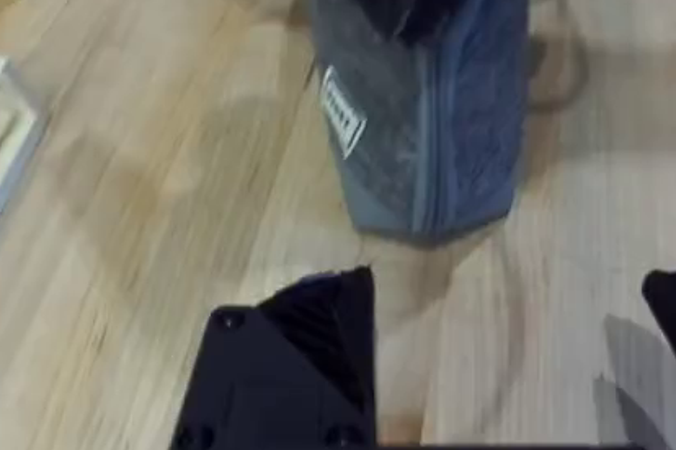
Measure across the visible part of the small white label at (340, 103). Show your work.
Real size ~ 3.6 cm
Opposite edges: (328, 70), (356, 143)
Size in the image = sqrt((356 - 328)**2 + (143 - 70)**2) = 78 px
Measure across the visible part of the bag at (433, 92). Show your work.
Real size ~ 9.0 cm
Opposite edges: (320, 92), (526, 92)
Size in the image = 526 - 320 = 206 px
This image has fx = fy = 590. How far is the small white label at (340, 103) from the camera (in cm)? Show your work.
Depth = focal length * real size / size in the image = 590 * 3.6 / 78 = 27.2 cm
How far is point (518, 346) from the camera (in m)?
0.248
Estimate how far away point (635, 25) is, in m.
0.331
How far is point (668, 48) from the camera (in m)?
0.320
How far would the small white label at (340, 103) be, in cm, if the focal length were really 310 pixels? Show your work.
Depth = focal length * real size / size in the image = 310 * 3.6 / 78 = 14.3 cm
